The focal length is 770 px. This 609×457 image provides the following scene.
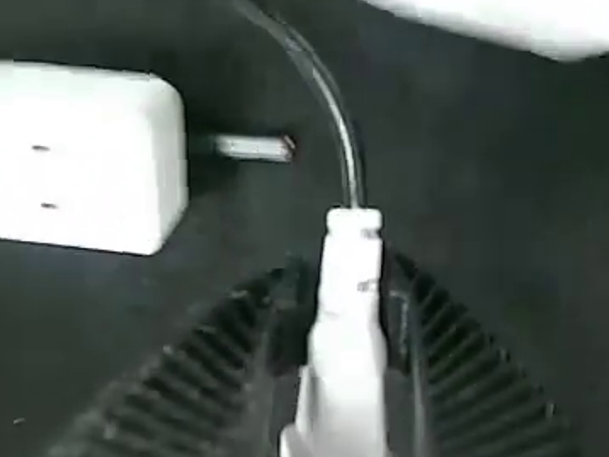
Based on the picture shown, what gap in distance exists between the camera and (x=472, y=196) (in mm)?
165

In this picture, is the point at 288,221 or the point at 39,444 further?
the point at 39,444

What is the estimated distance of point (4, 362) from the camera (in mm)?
201

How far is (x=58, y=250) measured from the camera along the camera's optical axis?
185 millimetres

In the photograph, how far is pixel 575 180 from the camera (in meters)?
0.160

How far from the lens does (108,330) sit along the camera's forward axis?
19.3 centimetres

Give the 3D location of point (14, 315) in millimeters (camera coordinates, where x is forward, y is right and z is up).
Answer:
(195, -68, -20)

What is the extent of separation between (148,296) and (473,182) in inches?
3.17

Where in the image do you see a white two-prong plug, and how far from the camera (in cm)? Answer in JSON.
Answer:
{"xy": [346, 374], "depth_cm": 12.0}

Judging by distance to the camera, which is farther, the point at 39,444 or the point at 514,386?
the point at 39,444

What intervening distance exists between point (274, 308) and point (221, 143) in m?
0.058

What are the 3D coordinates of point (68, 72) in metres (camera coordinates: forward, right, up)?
(0.156, -0.046, 0.031)

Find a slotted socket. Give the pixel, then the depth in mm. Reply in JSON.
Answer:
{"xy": [29, 158], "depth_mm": 148}

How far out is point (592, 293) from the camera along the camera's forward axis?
0.171m

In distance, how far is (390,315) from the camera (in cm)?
12.3

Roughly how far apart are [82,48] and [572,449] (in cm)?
12.4

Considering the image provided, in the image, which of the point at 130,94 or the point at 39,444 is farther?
the point at 39,444

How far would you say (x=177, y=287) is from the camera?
0.186 m
